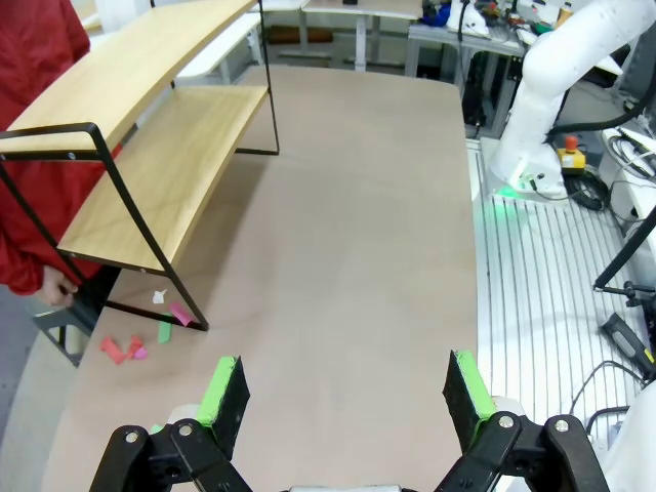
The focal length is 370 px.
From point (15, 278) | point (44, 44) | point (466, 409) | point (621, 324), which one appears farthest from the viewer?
point (621, 324)

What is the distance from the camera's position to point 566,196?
0.867 metres

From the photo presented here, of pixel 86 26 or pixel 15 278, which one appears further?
pixel 86 26

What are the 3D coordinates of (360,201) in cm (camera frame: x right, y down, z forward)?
(4.8, -9.2, 67.2)

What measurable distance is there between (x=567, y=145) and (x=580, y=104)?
1.289 m

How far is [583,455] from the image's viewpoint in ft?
0.228

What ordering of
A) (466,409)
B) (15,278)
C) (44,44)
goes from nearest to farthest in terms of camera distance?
1. (466,409)
2. (44,44)
3. (15,278)

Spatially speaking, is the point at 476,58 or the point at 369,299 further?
the point at 476,58

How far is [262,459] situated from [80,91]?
489mm

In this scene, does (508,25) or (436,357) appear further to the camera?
(508,25)

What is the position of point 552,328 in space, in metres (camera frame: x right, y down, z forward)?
(0.449, 0.157, 0.664)

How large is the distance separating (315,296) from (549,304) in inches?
20.05

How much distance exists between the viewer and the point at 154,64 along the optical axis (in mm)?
332

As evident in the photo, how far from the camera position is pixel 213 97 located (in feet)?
1.983

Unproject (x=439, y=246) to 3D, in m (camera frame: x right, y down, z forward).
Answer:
(0.177, -0.010, 0.611)

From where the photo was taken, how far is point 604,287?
0.595 m

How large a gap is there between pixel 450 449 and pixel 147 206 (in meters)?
0.511

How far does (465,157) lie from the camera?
2.461ft

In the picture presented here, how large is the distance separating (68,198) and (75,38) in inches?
12.60

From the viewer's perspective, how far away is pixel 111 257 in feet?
1.327

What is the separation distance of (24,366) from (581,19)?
2437mm

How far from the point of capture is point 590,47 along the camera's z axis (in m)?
0.510

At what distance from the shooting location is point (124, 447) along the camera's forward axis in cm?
8.2
